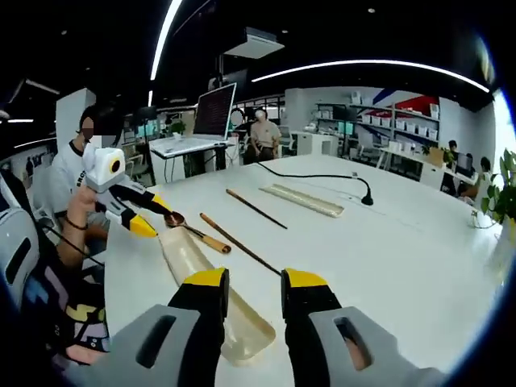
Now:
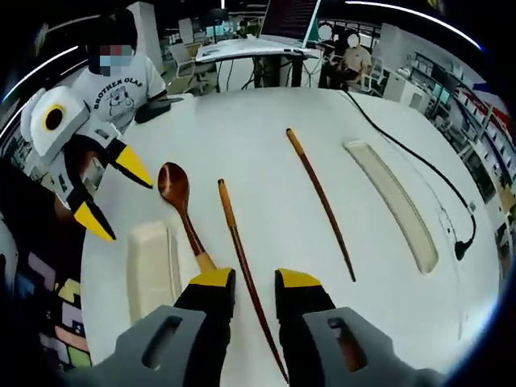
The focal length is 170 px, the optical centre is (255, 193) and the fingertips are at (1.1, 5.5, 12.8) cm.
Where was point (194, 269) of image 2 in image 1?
[205, 247]
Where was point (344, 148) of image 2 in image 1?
[260, 189]
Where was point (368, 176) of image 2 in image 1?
[279, 196]
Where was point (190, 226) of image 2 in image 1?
[194, 230]
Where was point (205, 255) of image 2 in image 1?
[209, 236]
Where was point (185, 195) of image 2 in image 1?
[185, 220]
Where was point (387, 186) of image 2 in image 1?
[292, 196]
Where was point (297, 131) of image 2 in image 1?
[233, 189]
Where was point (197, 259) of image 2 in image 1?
[205, 238]
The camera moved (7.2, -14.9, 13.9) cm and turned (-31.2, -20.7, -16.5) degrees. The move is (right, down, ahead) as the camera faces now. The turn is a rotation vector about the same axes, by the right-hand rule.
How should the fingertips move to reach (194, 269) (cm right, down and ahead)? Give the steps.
Same point in image 1: (205, 247)
Lens distortion: large, but it mostly cancels out here
Corrected for the turn = (205, 247) rotated by (31.2, 20.7, 16.5) degrees = (269, 145)
Shift in y = 145 − 269 = -124 px
Pixels from centre = 145 − 193 = -48 px
Depth = (focal length × move down − pixels from centre × move ahead) / shift = (170 × (-14.9) − (-48) × 13.9) / (-124) = (-2533 − (-667.2)) / (-124) = -1865.8 / (-124) = 15.0 cm
Right of the camera ≈ -6.1 cm
Down from the camera ≈ 7.6 cm
Offset = (right, down, depth) − fingertips = (-6.1, 7.6, 15.0) − (1.1, 5.5, 12.8) = (-7.2, 2.1, 2.2) cm
Between the fingers? no
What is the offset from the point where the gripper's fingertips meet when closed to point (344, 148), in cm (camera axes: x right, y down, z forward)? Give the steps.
Same point in image 1: (260, 189)
Lens distortion: too large to triangulate
Depth by eye ≈ 24.1 cm
Right of the camera ≈ 14.3 cm
Down from the camera ≈ -7.2 cm
Offset = (right, down, depth) − fingertips = (14.3, -7.2, 24.1) − (1.1, 5.5, 12.8) = (13.2, -12.7, 11.3) cm
Between the fingers? no
